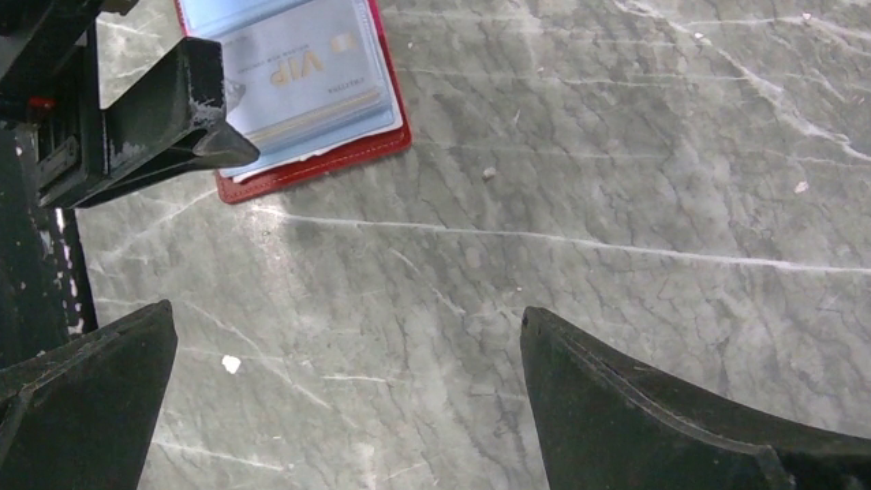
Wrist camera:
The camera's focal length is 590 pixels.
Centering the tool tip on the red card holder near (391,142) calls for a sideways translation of 0.017 m right.
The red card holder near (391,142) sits 0.287 m from the camera.
